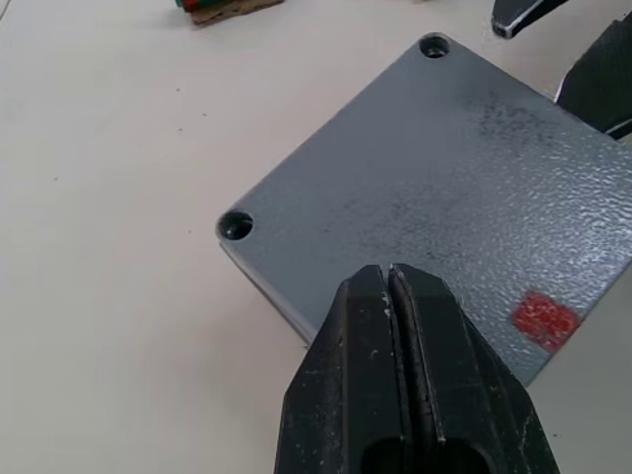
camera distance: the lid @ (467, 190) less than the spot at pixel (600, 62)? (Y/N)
Y
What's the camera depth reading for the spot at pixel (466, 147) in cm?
11.7 centimeters.
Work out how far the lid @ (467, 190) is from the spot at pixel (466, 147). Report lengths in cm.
Best guess: 1.1 centimeters.
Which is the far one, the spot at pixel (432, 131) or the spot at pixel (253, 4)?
I think the spot at pixel (253, 4).
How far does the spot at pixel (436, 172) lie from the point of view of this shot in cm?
Depth: 11.5 centimeters.
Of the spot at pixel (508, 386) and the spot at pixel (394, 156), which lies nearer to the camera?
Should be the spot at pixel (508, 386).
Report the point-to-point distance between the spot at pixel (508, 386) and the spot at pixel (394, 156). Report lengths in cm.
It's about 6.7 centimeters.
